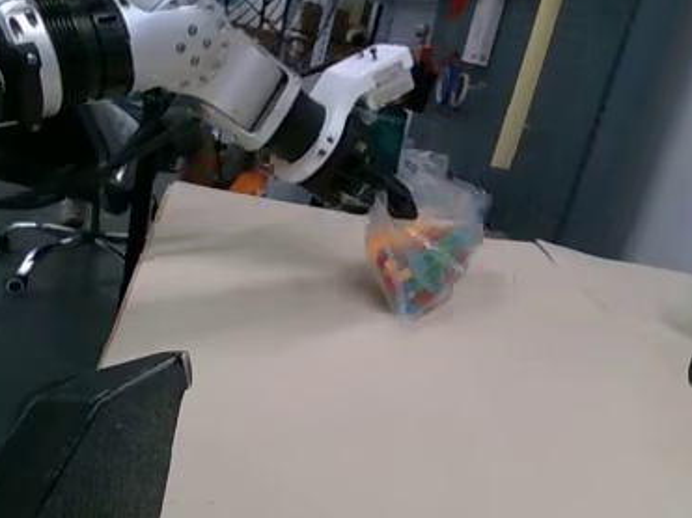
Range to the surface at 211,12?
432 mm
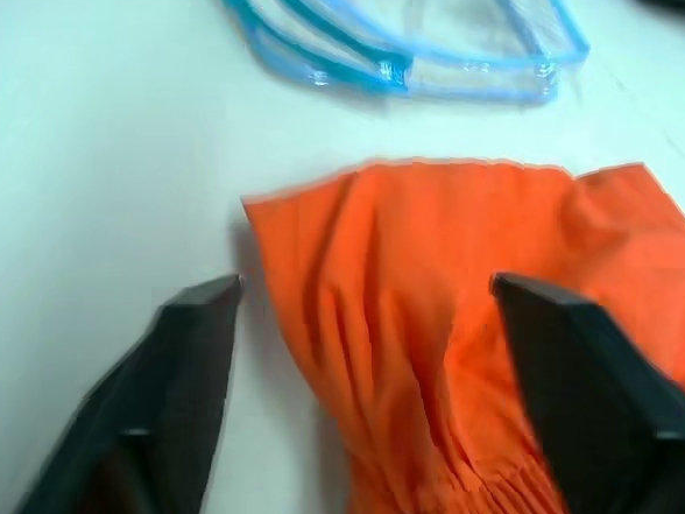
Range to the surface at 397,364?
106 mm
